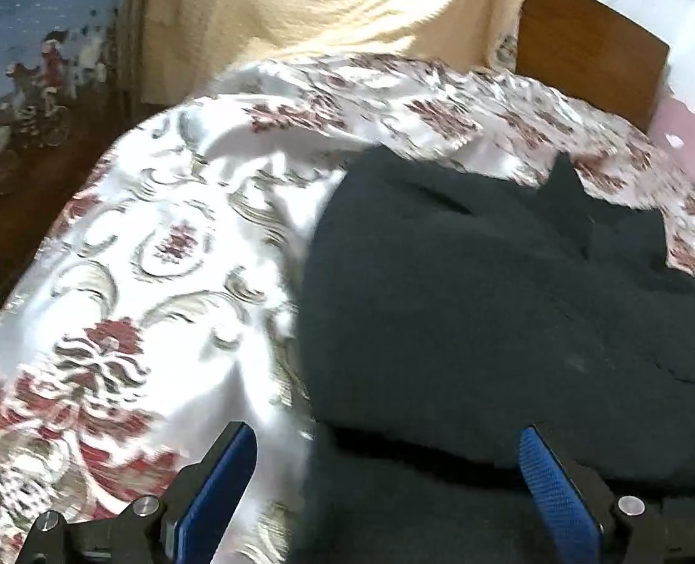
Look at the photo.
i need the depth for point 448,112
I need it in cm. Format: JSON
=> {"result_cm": 62.0}
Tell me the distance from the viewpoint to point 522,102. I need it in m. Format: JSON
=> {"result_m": 1.026}
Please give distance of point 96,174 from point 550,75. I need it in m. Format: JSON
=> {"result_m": 1.573}
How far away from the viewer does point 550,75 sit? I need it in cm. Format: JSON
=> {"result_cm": 124.2}
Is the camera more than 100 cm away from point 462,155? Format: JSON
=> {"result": false}
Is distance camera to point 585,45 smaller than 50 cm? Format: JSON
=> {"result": false}
